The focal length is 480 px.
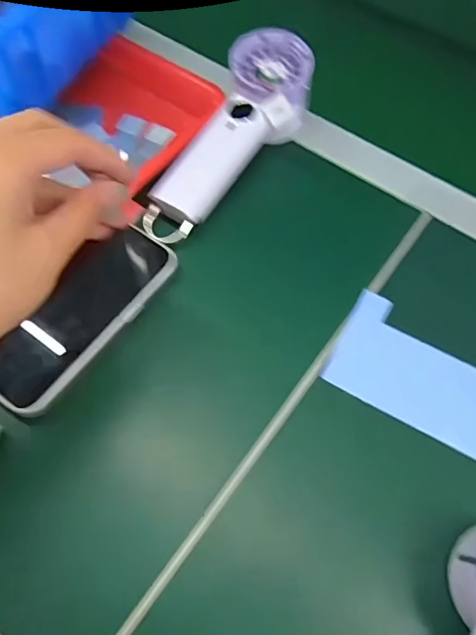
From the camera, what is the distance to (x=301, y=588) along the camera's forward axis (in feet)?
0.967

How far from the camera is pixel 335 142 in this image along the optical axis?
431 mm

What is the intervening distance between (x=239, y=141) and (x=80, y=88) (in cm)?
16.2

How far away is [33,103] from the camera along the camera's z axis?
1.262 ft

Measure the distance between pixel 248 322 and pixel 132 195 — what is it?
0.134 meters

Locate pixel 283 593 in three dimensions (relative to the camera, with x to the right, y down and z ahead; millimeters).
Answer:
(27, 168, 294)

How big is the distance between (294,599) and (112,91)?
1.378 feet

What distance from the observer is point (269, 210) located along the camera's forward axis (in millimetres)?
401

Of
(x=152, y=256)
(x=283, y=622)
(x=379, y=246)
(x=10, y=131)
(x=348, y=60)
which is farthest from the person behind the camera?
(x=348, y=60)

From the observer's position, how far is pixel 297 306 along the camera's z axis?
0.407m

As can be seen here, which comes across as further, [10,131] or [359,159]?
[359,159]

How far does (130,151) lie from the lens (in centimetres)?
40.1

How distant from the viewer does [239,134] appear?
378 millimetres

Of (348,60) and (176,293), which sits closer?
(176,293)

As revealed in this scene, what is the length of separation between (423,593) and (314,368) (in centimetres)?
14.2

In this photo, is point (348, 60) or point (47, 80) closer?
point (47, 80)

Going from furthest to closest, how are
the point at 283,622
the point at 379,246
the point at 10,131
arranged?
the point at 379,246, the point at 283,622, the point at 10,131

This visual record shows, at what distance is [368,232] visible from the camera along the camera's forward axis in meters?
0.404

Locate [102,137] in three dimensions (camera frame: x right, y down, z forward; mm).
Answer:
(-113, -151, 404)

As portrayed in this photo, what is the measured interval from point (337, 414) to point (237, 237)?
0.525 ft

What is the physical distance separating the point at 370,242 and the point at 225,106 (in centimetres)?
16.1

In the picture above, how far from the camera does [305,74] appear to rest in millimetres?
385

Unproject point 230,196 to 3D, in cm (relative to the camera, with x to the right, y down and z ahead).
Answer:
(-0.6, -9.7, 39.0)
